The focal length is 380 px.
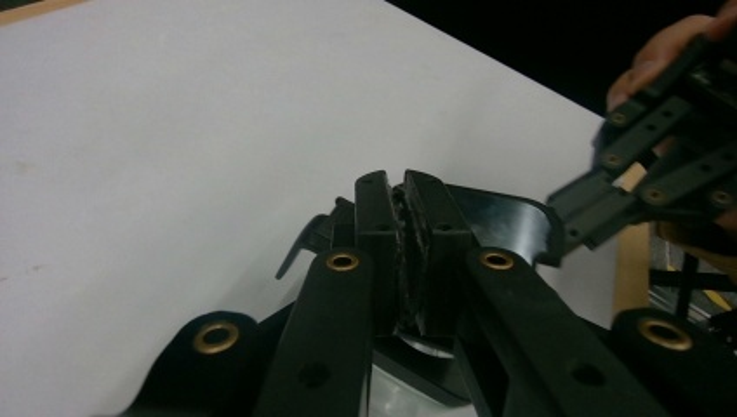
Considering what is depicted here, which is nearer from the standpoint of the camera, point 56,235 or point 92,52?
point 56,235

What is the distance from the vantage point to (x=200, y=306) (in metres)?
0.205

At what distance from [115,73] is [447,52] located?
34.5 centimetres

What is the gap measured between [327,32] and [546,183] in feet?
0.896

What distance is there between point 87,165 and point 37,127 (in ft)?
0.143

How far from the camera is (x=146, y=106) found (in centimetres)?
27.2

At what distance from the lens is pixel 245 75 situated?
32.4cm

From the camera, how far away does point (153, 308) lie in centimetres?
19.7

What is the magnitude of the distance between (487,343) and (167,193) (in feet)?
0.752

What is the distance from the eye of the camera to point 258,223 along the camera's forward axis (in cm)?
24.5

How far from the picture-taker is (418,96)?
380mm

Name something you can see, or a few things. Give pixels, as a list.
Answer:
- lid (508, 223)

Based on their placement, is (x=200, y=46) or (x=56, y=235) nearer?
(x=56, y=235)

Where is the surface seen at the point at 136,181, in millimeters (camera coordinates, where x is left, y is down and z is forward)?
(145, -17, 236)

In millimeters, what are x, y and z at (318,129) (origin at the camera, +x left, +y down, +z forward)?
(40, -65, 313)

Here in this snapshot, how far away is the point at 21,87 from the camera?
251mm

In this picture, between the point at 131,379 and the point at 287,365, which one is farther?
the point at 131,379

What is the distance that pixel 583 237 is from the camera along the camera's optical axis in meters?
0.153
